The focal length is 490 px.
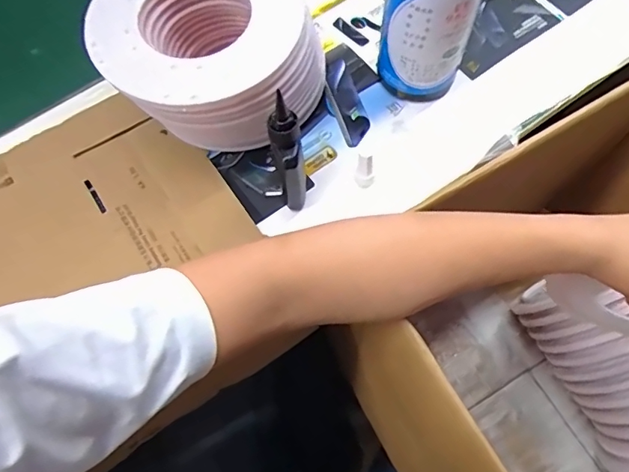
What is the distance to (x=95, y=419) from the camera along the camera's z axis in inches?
11.13

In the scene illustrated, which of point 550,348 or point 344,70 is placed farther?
point 550,348

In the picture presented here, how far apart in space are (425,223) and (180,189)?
268 mm

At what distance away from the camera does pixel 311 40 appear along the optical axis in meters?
0.452

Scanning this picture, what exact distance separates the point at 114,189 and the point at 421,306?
0.330 m

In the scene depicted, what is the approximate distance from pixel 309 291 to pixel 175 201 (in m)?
0.234

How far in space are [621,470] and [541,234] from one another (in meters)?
0.454

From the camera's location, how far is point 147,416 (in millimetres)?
298

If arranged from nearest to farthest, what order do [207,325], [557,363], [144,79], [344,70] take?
1. [207,325]
2. [144,79]
3. [344,70]
4. [557,363]

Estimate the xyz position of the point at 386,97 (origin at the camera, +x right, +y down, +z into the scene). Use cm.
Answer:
(8.0, -15.3, 53.9)

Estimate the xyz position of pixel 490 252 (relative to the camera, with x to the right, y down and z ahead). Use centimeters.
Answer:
(12.6, 1.2, 35.0)

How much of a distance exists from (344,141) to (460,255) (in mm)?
218

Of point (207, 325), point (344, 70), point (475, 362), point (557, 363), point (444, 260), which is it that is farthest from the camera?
point (475, 362)

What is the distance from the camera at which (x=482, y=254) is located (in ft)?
1.145

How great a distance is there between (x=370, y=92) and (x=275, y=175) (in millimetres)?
147

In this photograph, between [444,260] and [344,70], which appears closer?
[444,260]

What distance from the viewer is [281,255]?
33.6 centimetres

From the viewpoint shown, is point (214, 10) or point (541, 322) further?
point (541, 322)

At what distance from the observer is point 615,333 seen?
601 millimetres

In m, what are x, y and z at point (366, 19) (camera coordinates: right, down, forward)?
(0.062, -0.260, 0.585)

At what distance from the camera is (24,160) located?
0.514m

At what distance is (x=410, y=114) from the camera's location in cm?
53.2

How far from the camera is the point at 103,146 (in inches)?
20.43
